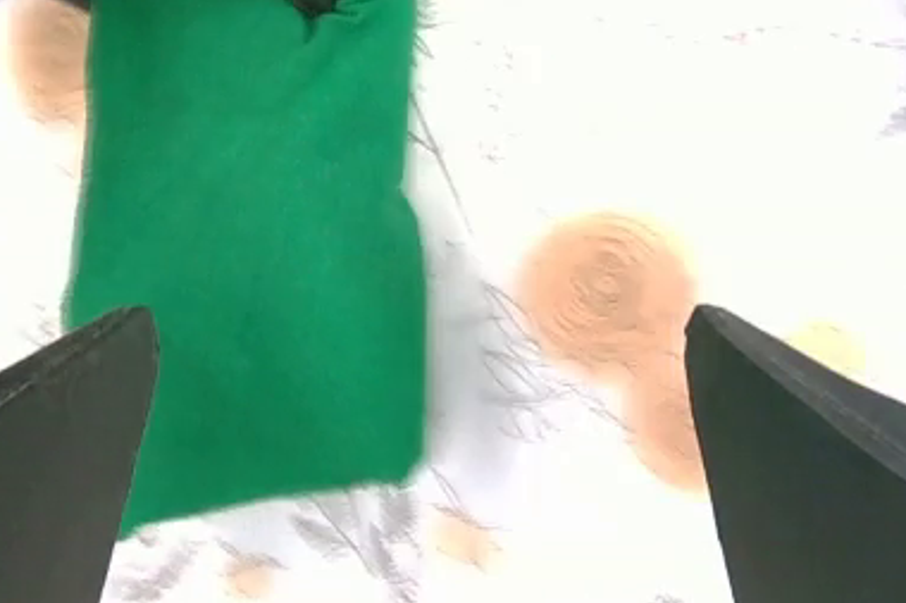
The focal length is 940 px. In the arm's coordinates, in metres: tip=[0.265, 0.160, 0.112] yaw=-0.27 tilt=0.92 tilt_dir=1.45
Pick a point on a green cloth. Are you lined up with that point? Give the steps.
Green cloth: pixel (244, 210)
Going straight down, the gripper lands at: (499, 295)
Gap right in the image ≈ -0.052 m
Gap up in the image ≈ 0.021 m
Image right, in the arm's axes = (cos(yaw), sin(yaw)) = (cos(-0.27), sin(-0.27)) = (0.964, -0.267)
Image up, in the arm's axes = (-sin(yaw), cos(yaw)) = (0.267, 0.964)
Move = gap right · image right + gap up · image up = -0.052 · (0.964, -0.267) + 0.021 · (0.267, 0.964) = (-0.045, 0.034) m
New position = tip + move = (0.265, 0.160) + (-0.045, 0.034) = (0.220, 0.194) m
Length of the move = √((-0.045)² + 0.034²) = 0.056 m
Lined up (within 0.02 m)? 0.056 ≥ 0.02, so no
